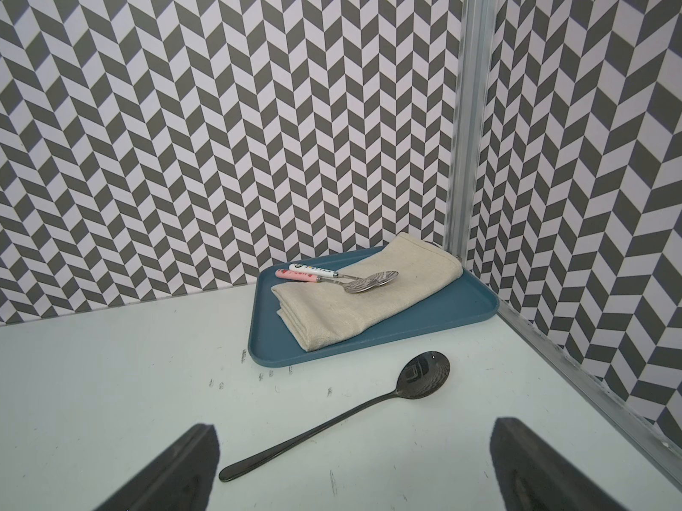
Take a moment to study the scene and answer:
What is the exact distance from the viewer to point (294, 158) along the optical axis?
1.508 feet

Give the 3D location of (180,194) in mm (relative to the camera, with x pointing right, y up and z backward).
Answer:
(-254, 90, -443)

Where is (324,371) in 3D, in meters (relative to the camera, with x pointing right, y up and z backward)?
(-0.017, -0.113, -0.292)

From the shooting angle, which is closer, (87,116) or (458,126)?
(87,116)

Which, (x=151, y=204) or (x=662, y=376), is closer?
(x=662, y=376)

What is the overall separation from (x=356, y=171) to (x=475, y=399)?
35.2 centimetres

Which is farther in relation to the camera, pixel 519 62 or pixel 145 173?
pixel 145 173

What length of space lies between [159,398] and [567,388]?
389mm

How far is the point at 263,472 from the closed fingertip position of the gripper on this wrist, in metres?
0.170

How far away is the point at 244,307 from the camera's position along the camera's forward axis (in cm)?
40.7

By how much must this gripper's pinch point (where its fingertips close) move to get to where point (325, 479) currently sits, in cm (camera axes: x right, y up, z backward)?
(-1.2, -10.3, -11.6)

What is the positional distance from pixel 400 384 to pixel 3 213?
59.8cm

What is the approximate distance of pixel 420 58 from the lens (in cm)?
43.7

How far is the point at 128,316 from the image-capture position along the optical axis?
15.74 inches

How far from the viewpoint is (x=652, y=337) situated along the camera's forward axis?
0.271m

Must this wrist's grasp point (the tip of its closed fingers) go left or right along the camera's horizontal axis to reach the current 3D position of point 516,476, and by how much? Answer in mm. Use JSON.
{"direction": "right", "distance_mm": 45}

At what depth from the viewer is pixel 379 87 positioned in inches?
17.44

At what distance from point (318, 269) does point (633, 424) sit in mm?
355

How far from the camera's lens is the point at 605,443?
0.226 m

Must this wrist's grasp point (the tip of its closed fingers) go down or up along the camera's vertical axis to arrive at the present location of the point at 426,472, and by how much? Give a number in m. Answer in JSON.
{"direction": "down", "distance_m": 0.096}

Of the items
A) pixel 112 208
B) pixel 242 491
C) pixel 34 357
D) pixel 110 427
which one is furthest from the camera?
pixel 112 208

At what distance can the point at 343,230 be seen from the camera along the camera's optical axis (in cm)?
51.7

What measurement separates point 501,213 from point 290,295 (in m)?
0.333

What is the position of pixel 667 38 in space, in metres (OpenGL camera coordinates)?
(0.253, 0.158, -0.238)

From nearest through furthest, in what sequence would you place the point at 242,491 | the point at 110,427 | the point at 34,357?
1. the point at 242,491
2. the point at 110,427
3. the point at 34,357

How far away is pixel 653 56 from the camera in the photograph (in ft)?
0.810

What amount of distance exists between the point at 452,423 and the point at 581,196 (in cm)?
26.3
